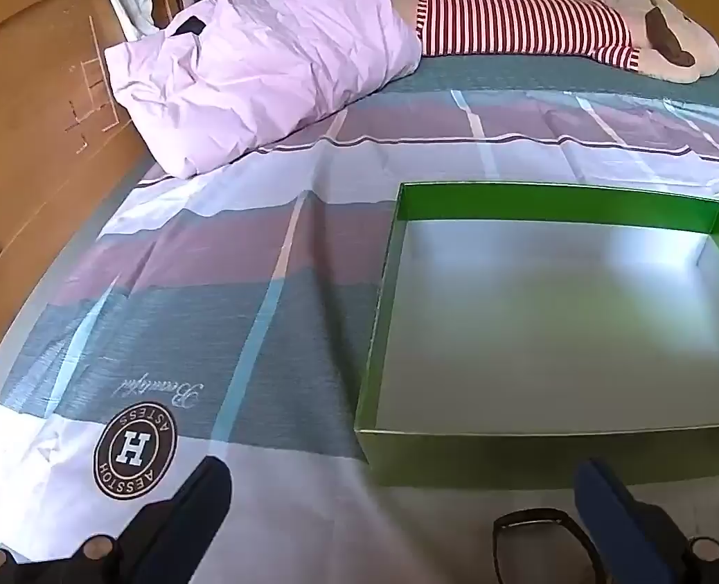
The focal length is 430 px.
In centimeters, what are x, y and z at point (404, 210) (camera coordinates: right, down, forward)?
(3.3, -6.2, 31.7)

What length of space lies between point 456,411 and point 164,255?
34.7cm

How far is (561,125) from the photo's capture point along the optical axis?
52.2cm

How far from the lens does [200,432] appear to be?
0.892ft

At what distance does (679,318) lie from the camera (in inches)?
10.31

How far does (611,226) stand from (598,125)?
0.329 meters

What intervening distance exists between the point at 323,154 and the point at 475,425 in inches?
15.80

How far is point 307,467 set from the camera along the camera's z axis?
0.241 m

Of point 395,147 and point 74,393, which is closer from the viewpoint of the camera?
point 74,393

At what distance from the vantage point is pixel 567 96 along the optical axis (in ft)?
1.981

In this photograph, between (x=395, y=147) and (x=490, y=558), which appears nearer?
(x=490, y=558)

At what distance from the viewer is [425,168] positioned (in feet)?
1.542

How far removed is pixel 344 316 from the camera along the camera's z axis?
0.326 meters

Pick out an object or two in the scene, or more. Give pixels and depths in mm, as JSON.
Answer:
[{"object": "watch", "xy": [544, 575], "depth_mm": 168}]

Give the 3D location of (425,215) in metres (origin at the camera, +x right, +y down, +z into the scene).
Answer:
(0.051, -0.061, 0.327)

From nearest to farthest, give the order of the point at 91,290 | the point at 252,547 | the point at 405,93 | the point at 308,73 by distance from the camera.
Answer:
the point at 252,547
the point at 91,290
the point at 308,73
the point at 405,93

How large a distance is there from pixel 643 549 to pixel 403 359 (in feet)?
0.750

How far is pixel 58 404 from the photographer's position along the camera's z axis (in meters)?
0.309
